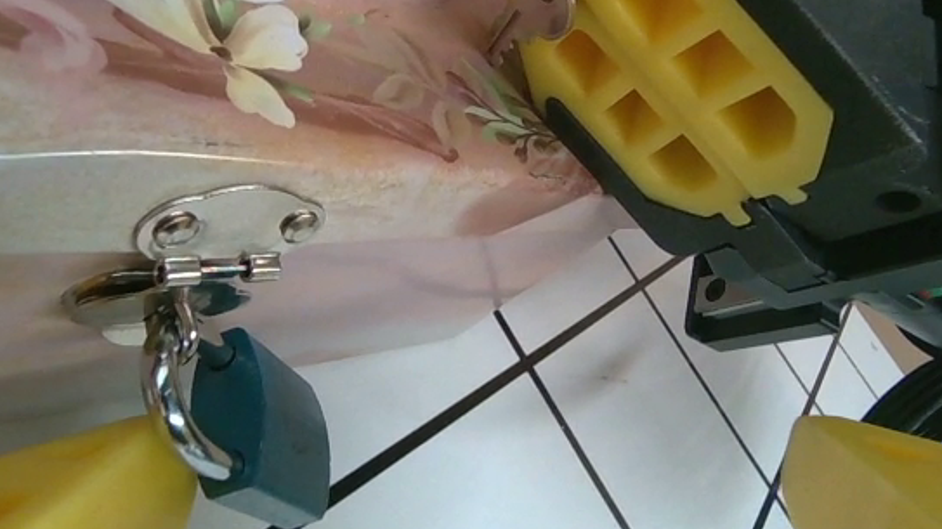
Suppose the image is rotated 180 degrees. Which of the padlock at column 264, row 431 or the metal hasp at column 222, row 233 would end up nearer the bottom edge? the metal hasp
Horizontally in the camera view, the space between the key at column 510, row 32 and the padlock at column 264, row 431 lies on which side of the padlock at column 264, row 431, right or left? right
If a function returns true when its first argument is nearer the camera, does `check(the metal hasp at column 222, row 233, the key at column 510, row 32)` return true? yes
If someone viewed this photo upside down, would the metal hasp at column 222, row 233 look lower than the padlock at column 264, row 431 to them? yes
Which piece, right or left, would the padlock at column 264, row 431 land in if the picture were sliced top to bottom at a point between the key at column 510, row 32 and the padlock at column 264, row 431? left
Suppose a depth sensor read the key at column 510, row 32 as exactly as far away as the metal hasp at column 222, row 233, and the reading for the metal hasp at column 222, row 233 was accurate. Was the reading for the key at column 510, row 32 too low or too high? too low
